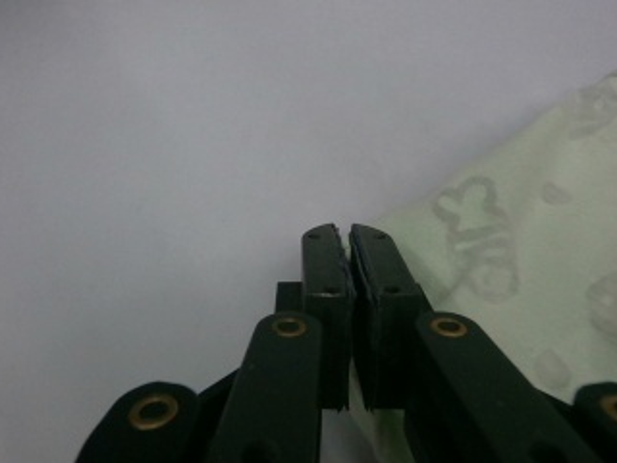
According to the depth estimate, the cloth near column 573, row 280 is ten centimetres from the camera.
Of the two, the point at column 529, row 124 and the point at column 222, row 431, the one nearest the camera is the point at column 222, row 431.
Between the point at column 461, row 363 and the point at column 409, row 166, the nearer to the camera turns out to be the point at column 461, row 363.
